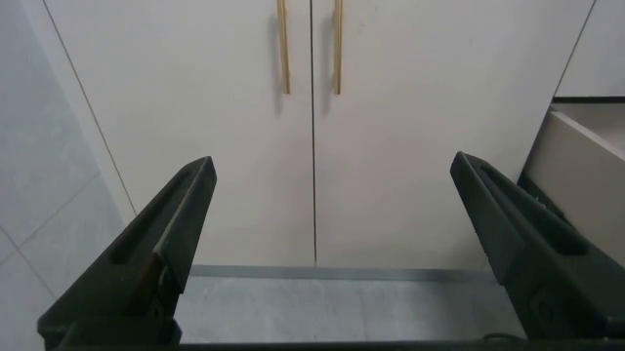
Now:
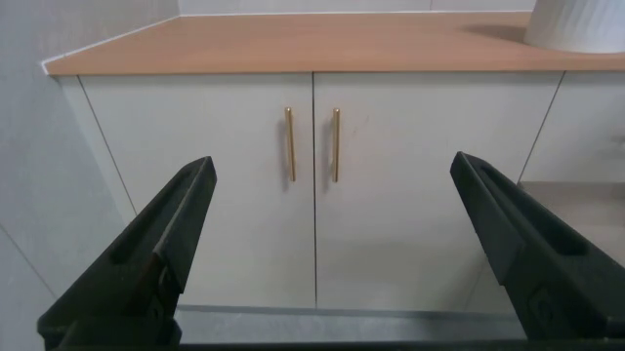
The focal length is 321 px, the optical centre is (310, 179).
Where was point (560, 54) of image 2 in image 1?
out of view
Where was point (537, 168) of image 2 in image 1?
[573, 79]
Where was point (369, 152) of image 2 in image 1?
[377, 58]
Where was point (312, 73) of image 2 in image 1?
out of view
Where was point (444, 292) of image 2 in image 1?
[459, 245]
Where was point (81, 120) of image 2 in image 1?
[37, 18]
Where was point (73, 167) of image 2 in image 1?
[28, 74]
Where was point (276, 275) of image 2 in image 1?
[270, 225]
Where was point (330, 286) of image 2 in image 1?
[331, 238]
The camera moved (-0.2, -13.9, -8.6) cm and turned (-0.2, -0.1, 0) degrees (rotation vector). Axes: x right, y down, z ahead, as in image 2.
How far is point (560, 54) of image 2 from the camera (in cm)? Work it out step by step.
In image 1: out of view, so can't triangulate
Depth ≈ 48.4 cm
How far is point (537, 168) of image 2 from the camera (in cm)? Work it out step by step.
In image 1: (573, 79)
Lens distortion: small
With the camera's turn undone = (573, 79) rotated by (0.2, 0.1, 0) degrees = (574, 78)
Parallax in y = 78 − 168 = -90 px
Pixels from centre = 78 − 179 = -101 px
Depth = (focal length × move down − pixels from centre × move ahead) / parallax = (321 × (-13.9) − (-101) × (-8.6)) / (-90) = (-4461.9 − 868.6) / (-90) = -5330.5 / (-90) = 59.2 cm
